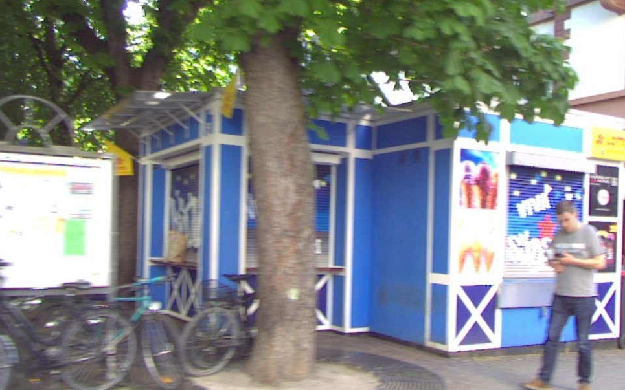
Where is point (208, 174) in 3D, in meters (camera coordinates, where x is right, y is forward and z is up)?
(-1.27, 7.73, 0.23)

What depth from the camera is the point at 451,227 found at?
760 centimetres

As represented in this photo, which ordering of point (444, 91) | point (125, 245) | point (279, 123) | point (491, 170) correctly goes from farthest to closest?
point (125, 245), point (491, 170), point (444, 91), point (279, 123)

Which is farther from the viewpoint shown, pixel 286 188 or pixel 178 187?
pixel 178 187

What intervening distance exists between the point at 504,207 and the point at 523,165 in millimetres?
618

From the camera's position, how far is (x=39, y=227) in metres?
5.27

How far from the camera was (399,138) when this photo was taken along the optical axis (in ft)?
27.6

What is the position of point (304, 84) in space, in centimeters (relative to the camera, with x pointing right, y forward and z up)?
(-8, 644, 105)

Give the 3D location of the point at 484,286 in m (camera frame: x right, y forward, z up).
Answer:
(2.10, 7.87, -1.08)

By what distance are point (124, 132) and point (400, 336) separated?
6313 millimetres

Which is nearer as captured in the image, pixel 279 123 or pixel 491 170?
pixel 279 123

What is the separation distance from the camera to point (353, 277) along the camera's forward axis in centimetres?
880

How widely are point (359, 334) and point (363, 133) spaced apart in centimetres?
267

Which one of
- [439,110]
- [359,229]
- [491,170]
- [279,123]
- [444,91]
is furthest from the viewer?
[359,229]

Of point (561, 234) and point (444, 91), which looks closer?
point (561, 234)

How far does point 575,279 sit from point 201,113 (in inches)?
184

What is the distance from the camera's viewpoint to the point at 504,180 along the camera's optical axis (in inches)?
317

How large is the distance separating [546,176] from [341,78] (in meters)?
3.36

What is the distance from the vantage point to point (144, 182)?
396 inches

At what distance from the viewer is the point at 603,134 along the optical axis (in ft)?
29.3

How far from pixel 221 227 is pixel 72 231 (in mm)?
2520

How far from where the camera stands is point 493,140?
26.2ft

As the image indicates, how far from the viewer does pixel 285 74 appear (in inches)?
241
